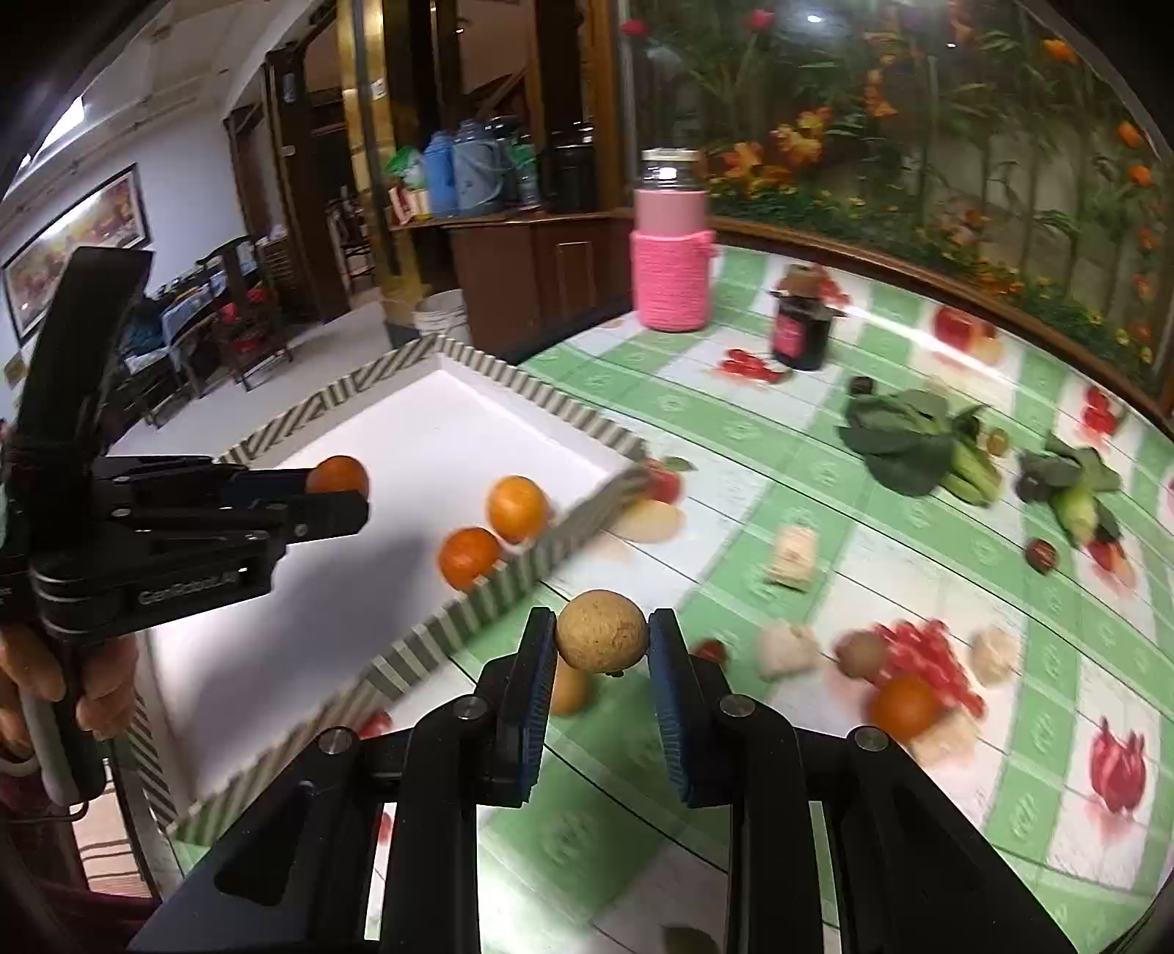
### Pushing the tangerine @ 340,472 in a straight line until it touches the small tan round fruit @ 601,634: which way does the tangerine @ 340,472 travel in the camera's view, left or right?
right

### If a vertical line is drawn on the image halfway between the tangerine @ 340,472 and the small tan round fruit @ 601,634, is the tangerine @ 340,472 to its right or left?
left

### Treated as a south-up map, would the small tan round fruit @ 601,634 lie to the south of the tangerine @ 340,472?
no

